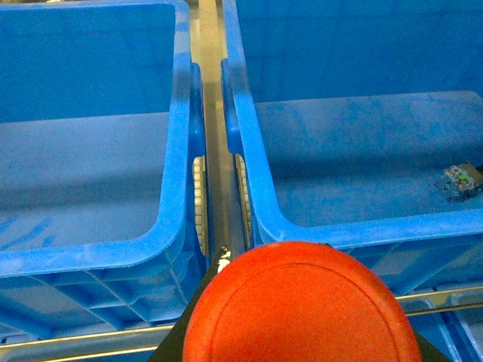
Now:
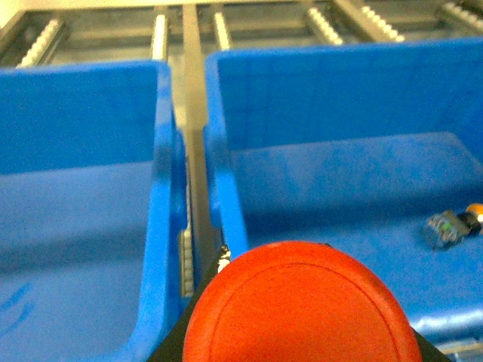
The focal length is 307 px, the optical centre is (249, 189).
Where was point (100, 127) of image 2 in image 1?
[117, 71]
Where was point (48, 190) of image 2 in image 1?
[66, 136]
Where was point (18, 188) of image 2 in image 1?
[37, 134]
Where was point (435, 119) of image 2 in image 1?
[457, 75]
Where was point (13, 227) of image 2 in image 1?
[33, 168]
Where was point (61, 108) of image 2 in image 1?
[79, 49]
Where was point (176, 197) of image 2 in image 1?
[194, 122]
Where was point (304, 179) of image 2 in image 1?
[319, 131]
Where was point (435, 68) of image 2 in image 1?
[462, 14]
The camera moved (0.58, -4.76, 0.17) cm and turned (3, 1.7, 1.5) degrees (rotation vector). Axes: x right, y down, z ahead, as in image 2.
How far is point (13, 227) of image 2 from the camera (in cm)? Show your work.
Match in image 1: (33, 168)
Lens distortion: small
Without the rotation = (33, 168) rotated by (-3, -1.7, -1.5) degrees = (19, 190)
Shift in y = 190 - 227 = -37 px
Pixels from centre = 190 - 189 = 1 px
Depth = (focal length * move down - pixels from centre * move ahead) / shift = (307 * (-4.76) - 1 * 0.17) / (-37) = (-1461.32 - 0.17) / (-37) = -1461.49 / (-37) = 39.5 cm
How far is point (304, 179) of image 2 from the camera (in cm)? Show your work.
Match in image 1: (319, 131)
Lens distortion: small
Without the rotation = (319, 131) rotated by (-3, -1.7, -1.5) degrees = (308, 146)
Shift in y = 146 - 179 = -33 px
Pixels from centre = 146 - 189 = -43 px
Depth = (focal length * move down - pixels from centre * move ahead) / shift = (307 * (-4.76) - (-43) * 0.17) / (-33) = (-1461.32 - (-7.31)) / (-33) = -1454.01 / (-33) = 44.1 cm
